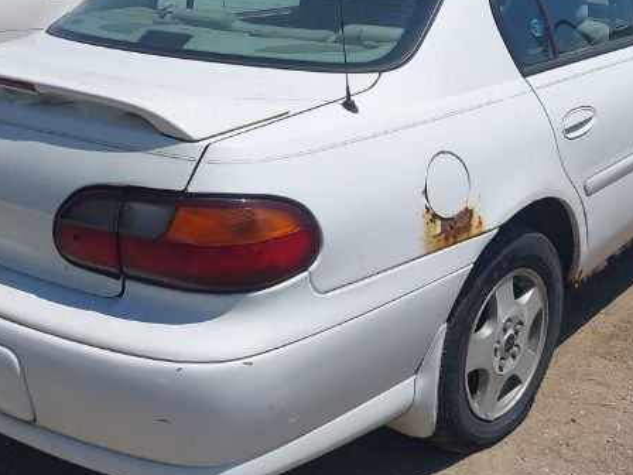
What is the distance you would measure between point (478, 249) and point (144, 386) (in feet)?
3.31

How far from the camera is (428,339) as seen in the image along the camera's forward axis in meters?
2.72

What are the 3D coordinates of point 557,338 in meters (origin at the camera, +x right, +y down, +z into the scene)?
(0.82, 0.34, 3.48)

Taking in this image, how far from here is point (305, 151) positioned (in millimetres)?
2390

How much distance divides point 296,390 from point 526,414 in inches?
49.2

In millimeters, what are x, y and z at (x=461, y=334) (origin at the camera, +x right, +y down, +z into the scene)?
(403, 268, 2839)

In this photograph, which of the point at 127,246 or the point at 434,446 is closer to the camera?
the point at 127,246

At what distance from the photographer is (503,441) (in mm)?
3255

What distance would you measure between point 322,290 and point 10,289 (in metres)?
0.78

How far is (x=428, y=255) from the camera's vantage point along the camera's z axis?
263 centimetres

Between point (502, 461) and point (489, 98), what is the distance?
1117 mm

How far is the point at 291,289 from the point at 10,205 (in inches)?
30.0

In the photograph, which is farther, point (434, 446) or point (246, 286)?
point (434, 446)

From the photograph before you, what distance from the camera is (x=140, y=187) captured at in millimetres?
2340

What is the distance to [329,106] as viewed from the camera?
2.56m

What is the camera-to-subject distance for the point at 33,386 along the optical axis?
8.06ft

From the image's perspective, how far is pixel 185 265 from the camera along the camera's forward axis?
7.57 feet

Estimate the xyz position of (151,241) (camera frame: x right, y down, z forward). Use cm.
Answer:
(-37, 1, 233)

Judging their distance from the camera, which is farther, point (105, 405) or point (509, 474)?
point (509, 474)

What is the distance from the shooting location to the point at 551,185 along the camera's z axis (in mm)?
3079

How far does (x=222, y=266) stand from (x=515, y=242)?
1.05 metres
